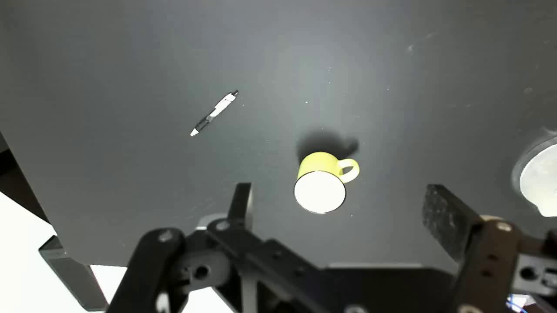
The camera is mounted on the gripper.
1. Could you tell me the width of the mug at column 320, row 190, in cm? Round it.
9 cm
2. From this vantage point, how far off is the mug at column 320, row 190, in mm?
575 mm
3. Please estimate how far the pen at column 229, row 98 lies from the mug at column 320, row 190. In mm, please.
244 mm
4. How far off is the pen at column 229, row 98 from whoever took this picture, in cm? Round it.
61 cm
